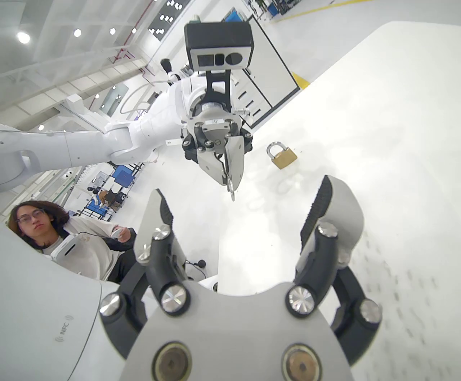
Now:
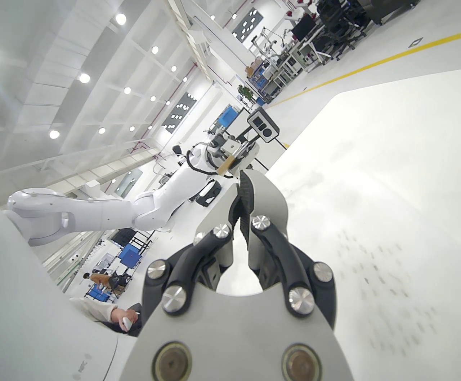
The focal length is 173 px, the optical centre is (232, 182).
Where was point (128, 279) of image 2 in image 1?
[124, 196]
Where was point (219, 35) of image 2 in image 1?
out of view
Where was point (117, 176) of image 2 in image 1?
[101, 91]
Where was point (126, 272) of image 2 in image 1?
[121, 191]
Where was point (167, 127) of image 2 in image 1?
[155, 31]
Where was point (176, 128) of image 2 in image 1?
[165, 34]
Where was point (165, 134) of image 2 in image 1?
[153, 41]
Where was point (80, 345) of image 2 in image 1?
[61, 304]
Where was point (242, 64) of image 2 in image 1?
out of view
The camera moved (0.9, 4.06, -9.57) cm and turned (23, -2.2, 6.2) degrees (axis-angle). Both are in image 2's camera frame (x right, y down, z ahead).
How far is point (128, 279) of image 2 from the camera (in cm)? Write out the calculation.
Same point in image 1: (124, 196)
Lens distortion: too large to triangulate
Depth ≈ 474.4 cm
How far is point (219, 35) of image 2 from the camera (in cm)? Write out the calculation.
Same point in image 1: out of view, so can't triangulate
Depth ≈ 519.8 cm
